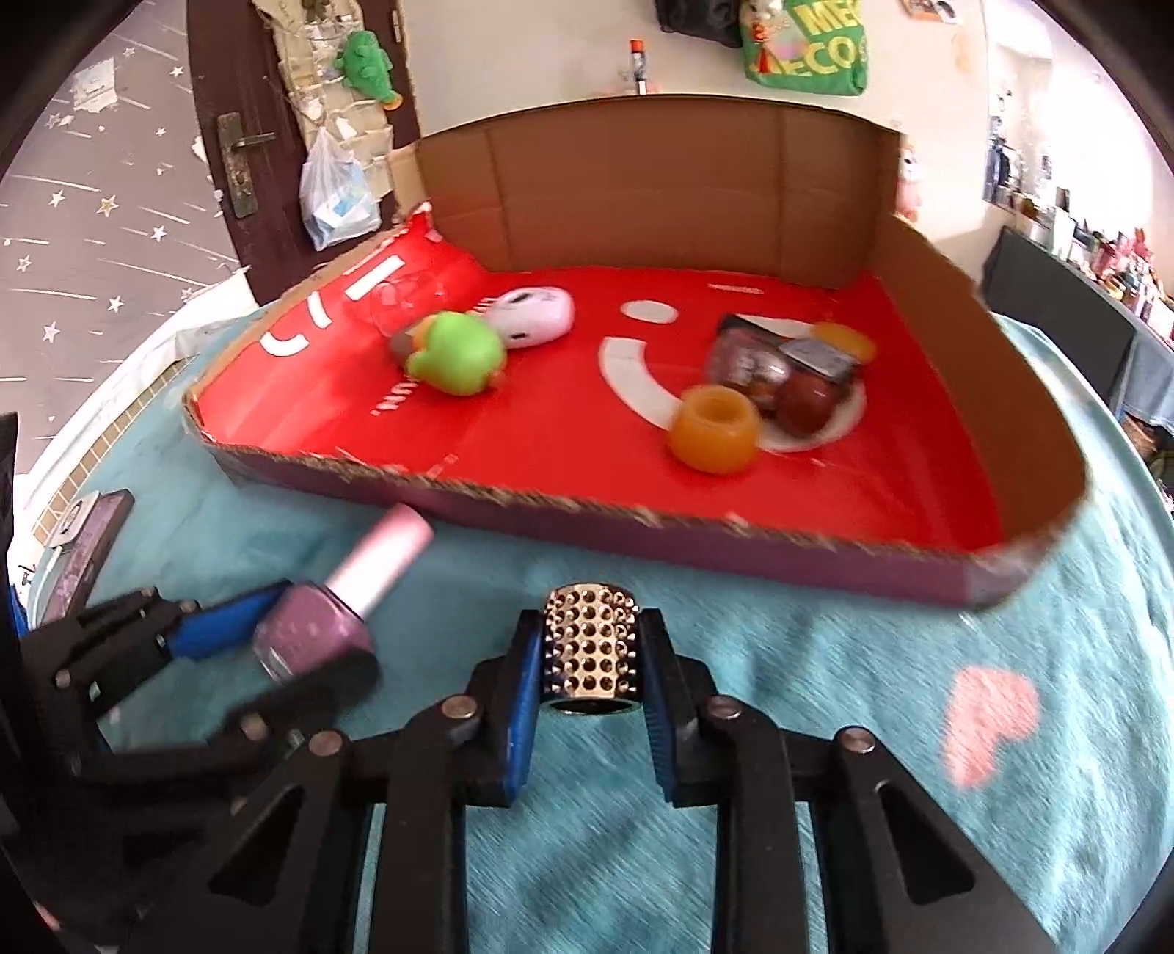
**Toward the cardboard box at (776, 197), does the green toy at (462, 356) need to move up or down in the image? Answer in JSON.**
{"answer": "up"}

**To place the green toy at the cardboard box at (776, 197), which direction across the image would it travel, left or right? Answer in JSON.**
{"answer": "right"}

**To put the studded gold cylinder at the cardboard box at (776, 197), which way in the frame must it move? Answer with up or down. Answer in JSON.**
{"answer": "up"}

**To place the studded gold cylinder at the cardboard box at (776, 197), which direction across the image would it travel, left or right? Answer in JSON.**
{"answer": "right"}

